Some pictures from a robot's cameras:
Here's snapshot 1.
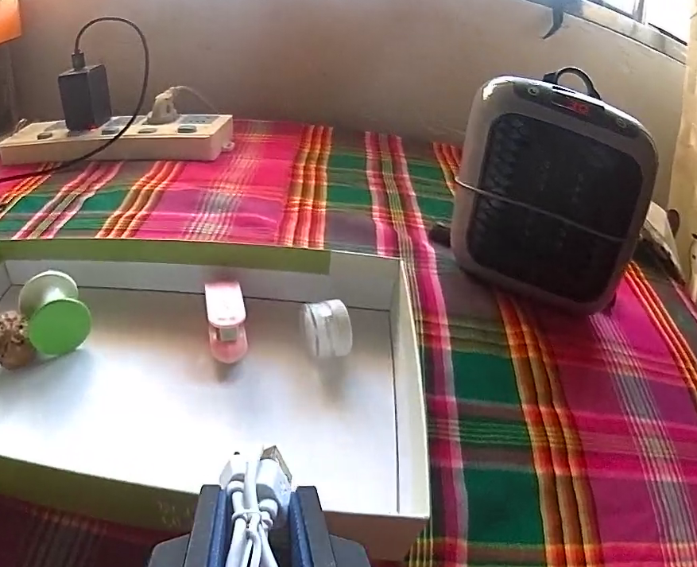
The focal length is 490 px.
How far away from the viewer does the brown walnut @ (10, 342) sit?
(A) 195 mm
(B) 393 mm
A
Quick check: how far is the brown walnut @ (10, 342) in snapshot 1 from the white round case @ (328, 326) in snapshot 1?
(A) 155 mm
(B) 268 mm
A
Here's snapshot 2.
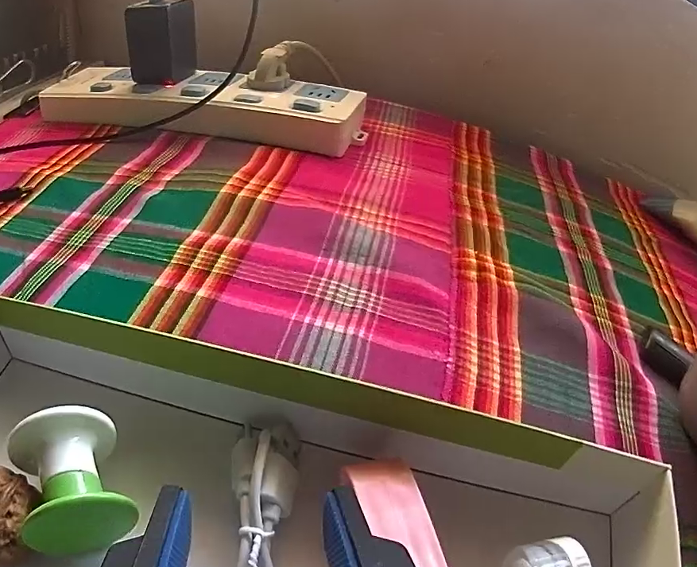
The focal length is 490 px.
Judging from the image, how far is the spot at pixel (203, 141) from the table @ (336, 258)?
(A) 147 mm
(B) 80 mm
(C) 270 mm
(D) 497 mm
A
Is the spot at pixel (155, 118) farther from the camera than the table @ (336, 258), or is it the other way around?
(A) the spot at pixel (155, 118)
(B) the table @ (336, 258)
A
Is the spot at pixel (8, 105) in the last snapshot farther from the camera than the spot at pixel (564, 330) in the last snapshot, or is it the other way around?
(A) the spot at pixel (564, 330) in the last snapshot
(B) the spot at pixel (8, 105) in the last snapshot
B
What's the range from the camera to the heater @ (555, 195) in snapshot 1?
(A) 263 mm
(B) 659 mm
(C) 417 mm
A
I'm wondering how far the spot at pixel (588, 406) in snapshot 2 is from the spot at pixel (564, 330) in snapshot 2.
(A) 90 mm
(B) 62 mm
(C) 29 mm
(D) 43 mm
D
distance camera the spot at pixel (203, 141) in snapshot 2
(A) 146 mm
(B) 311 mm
B
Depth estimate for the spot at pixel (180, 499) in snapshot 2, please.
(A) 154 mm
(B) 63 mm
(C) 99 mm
C
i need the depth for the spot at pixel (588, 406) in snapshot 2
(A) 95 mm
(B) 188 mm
B
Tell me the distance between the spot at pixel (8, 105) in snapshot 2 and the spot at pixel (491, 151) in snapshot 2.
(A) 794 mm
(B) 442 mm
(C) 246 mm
B
